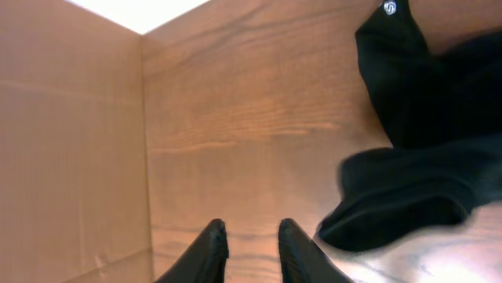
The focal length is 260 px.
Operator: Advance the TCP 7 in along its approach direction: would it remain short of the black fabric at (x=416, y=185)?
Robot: yes
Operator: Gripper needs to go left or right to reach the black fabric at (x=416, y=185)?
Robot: right
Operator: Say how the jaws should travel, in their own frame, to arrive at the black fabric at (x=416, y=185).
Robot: 9.4 in right / 5.8 in down / 9.2 in forward
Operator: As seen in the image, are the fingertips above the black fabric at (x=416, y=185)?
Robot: no
